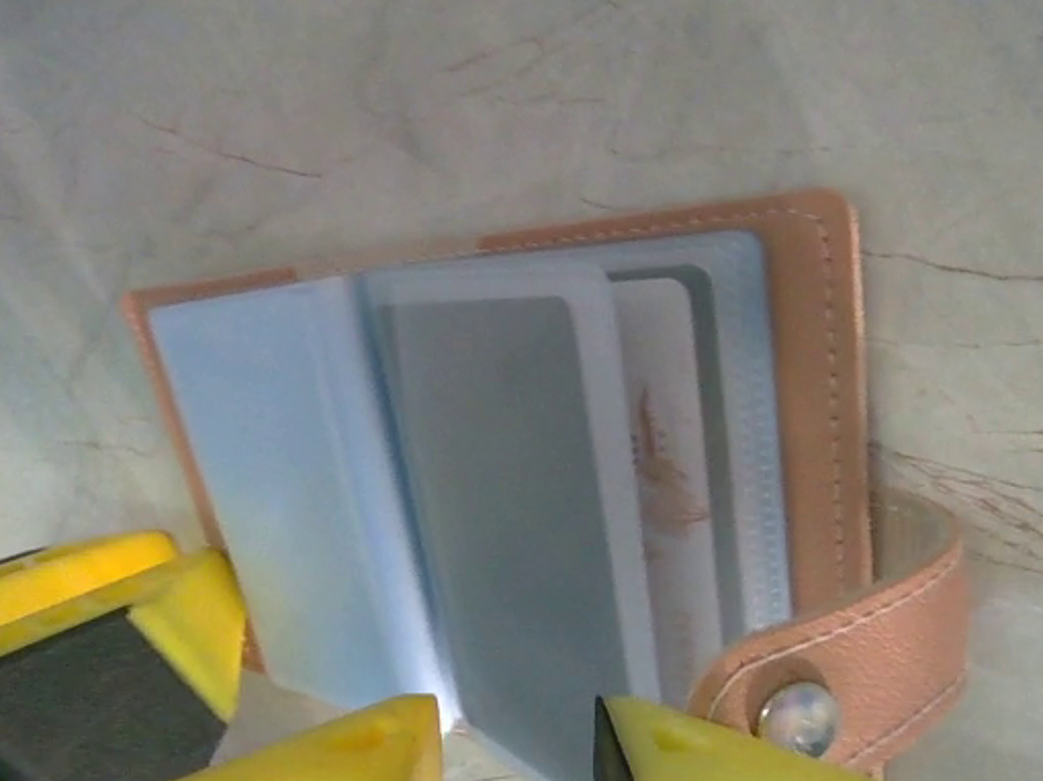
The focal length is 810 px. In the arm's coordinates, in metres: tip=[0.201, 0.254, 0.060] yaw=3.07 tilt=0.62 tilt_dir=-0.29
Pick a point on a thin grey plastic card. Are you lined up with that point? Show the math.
Thin grey plastic card: pixel (497, 495)
Spot straight below the gripper: (659, 597)
Offset right in the picture ~ -0.028 m
Offset up in the picture ~ 0.012 m
Picture right, in the arm's axes = (cos(yaw), sin(yaw)) = (cos(3.07), sin(3.07)) = (-0.997, 0.072)
Picture up, in the arm's axes = (-sin(yaw), cos(yaw)) = (-0.072, -0.997)
Move = offset right * picture right + offset up * picture up = -0.028 * (-0.997, 0.072) + 0.012 * (-0.072, -0.997) = (0.027, -0.014) m
Goal = tip + move = (0.201, 0.254) + (0.027, -0.014) = (0.228, 0.240) m
Distance to move = sqrt(0.027**2 + (-0.014)**2) = 0.030 m
Lined up (within 0.02 m)? 0.030 >= 0.02, so no
